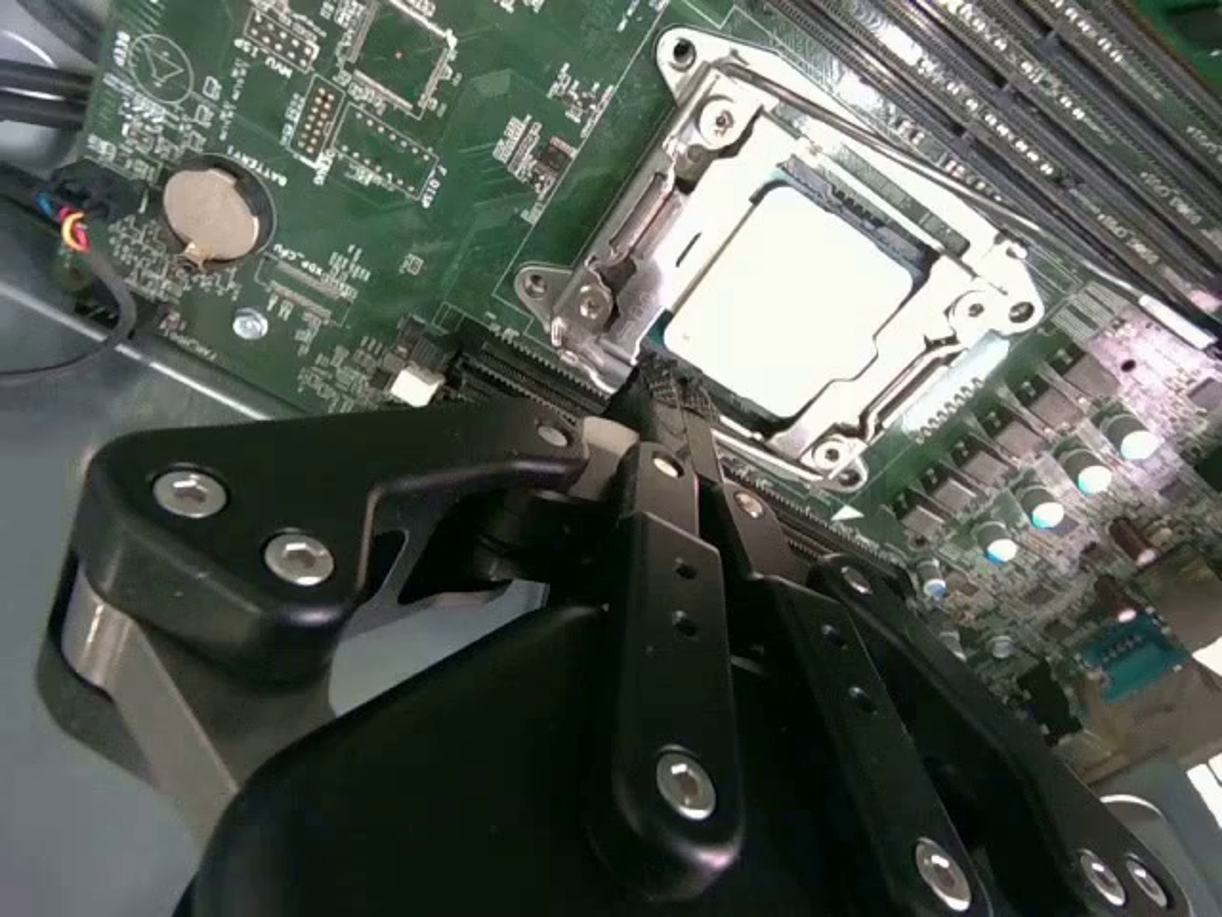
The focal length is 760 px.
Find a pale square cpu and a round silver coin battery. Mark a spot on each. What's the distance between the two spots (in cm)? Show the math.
Pale square cpu: pixel (795, 306), depth ~ 16.3 cm
Round silver coin battery: pixel (209, 213), depth ~ 15.9 cm
Gap across the image ~ 12.6 cm
Depth gap = 16.3 - 15.9 = 0.4 cm
Straight-line distance = sqrt(gap across the image**2 + depth gap**2) = sqrt(12.6**2 + 0.4**2) = 12.6 cm
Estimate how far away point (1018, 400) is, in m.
0.182
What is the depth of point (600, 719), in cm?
7.0
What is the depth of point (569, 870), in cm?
5.9
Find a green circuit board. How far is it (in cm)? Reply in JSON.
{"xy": [384, 213], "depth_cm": 16.3}
